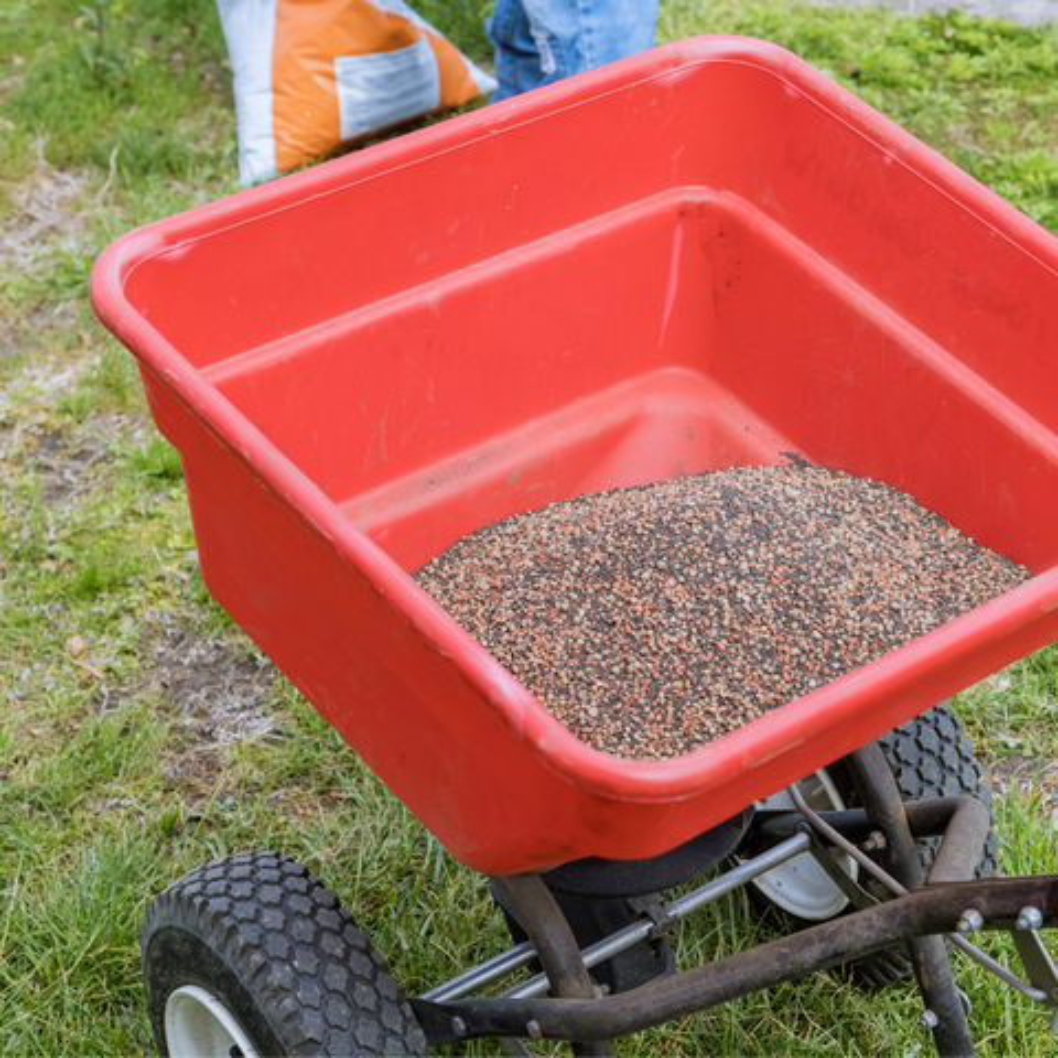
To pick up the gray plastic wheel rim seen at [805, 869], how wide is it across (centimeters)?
About 13.6 centimeters.
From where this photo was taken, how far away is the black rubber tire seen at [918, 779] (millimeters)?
About 1745 millimeters.
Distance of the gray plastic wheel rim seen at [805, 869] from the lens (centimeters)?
About 185.7 centimeters.
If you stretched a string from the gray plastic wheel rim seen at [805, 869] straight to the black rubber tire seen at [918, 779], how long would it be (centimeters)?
About 17.2 centimeters.
